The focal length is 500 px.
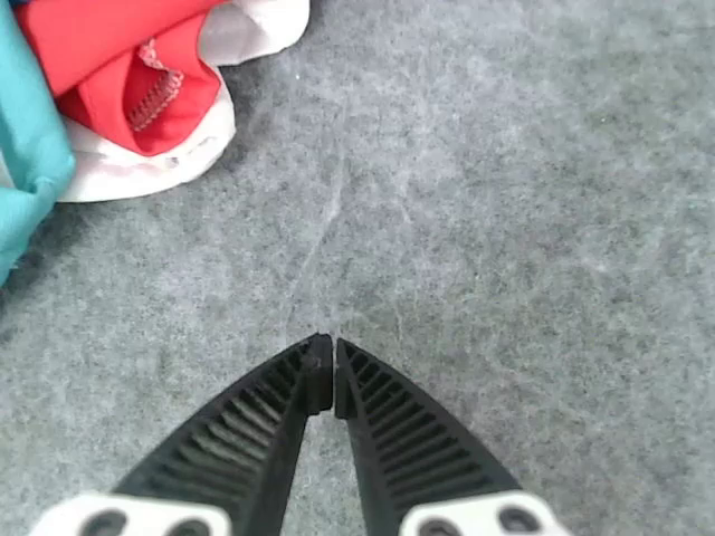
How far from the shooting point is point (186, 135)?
13.5 cm

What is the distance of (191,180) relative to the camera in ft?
0.478

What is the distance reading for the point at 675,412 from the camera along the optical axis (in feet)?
0.433

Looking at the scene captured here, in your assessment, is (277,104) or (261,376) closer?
(261,376)

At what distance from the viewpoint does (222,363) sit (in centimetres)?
14.0

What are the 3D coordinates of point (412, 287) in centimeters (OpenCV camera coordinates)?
(1.2, 0.5, 13.9)

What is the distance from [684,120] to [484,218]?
6.1 centimetres

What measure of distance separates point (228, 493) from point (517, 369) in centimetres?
8.5

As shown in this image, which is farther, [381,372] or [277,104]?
[277,104]

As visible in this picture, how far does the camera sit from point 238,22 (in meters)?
0.149

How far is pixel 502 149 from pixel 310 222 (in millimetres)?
58

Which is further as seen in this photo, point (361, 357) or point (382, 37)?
point (382, 37)

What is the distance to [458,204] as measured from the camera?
0.461 ft

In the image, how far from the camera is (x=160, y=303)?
14.2 centimetres

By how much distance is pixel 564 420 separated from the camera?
13.3 cm

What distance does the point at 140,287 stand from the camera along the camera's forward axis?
5.64 inches

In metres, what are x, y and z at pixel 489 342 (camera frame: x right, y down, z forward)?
(0.033, 0.020, 0.136)

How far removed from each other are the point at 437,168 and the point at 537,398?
6.8 cm

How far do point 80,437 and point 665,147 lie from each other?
180 millimetres

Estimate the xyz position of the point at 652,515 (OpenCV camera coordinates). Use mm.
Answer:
(73, 64, 130)

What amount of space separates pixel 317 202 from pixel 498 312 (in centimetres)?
5.9
